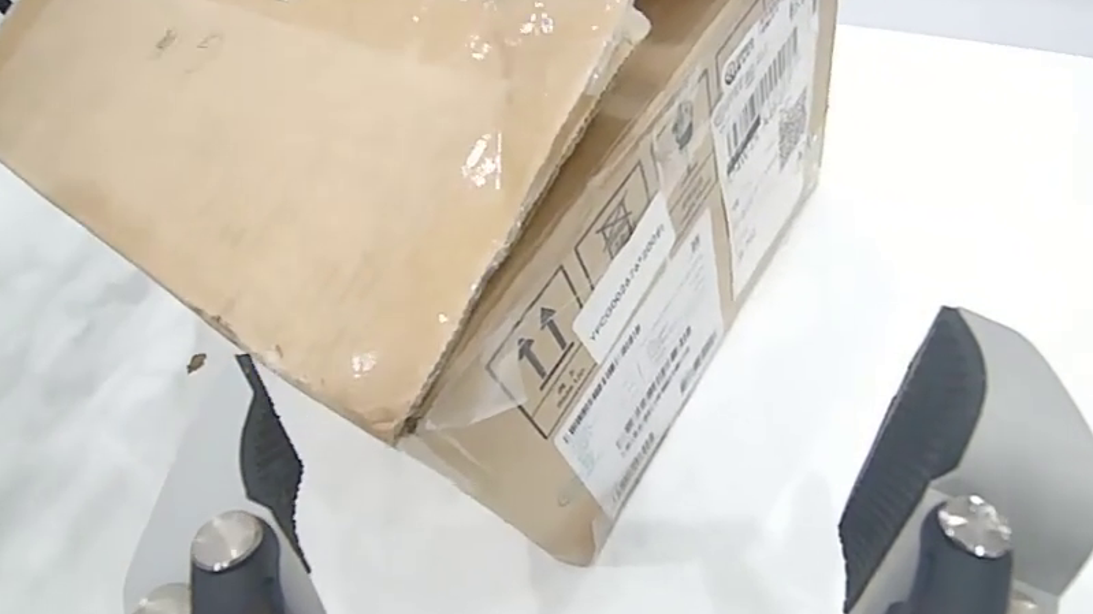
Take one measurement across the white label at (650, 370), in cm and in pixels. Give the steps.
Physical span ~ 9.7 cm
Edges: (582, 480), (716, 265)
Apparent span = sqrt((716 - 582)**2 + (480 - 265)**2) = 253 px
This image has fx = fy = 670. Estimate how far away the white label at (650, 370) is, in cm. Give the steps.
Distance from the camera = focal length * physical span / apparent span = 670 * 9.7 / 253 = 25.7 cm
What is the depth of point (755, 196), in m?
0.28
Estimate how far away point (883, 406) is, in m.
0.29
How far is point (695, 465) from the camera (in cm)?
29.2
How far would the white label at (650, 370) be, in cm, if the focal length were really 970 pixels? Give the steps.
Distance from the camera = focal length * physical span / apparent span = 970 * 9.7 / 253 = 37.2 cm
